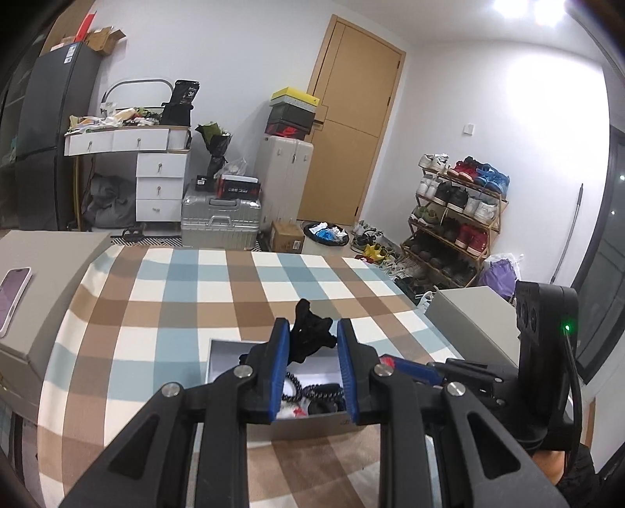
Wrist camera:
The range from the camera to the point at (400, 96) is 1939 mm.
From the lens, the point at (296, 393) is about 268 mm away.
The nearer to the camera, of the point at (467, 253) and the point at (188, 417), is the point at (188, 417).
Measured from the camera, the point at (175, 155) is 1191 mm away.
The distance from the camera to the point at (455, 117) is 1452 mm.
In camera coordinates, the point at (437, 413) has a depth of 62 mm.
